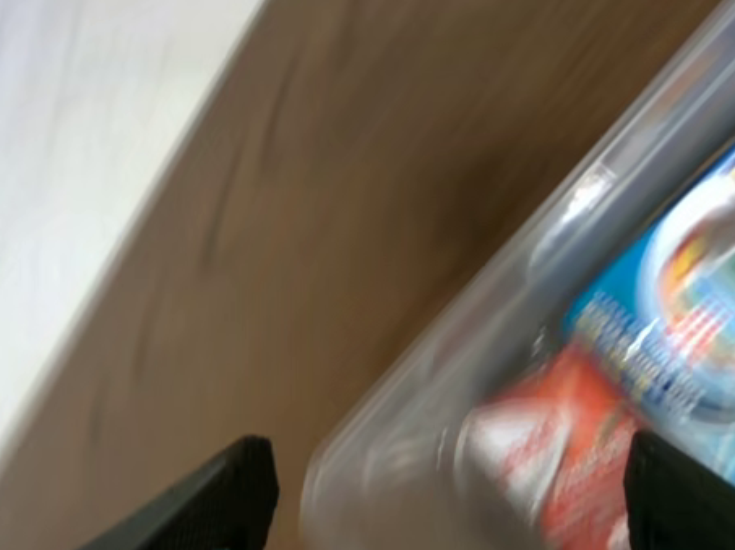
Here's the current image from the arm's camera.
[request] Work out how far the gripper fingertips are from the container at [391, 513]. Answer in centimetres. Format: JSON
[reply] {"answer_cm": 24}
